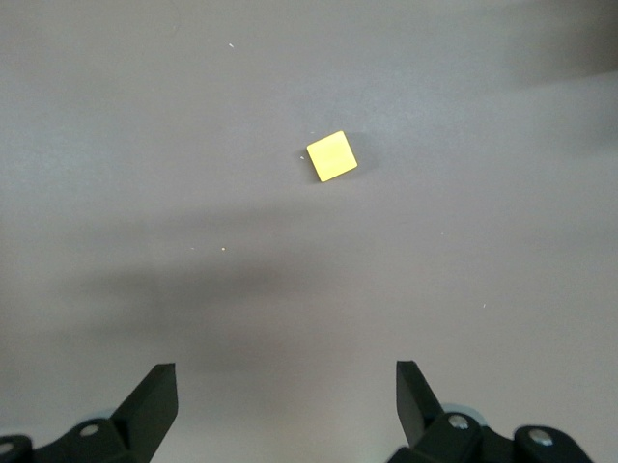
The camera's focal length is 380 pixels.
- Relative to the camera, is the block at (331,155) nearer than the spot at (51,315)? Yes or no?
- yes
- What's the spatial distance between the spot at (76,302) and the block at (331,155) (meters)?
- 0.442 meters
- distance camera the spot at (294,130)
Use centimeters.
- 50.5 centimeters
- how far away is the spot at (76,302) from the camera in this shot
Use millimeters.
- 562 millimeters
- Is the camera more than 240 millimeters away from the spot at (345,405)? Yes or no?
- yes
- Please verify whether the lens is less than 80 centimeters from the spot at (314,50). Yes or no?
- yes
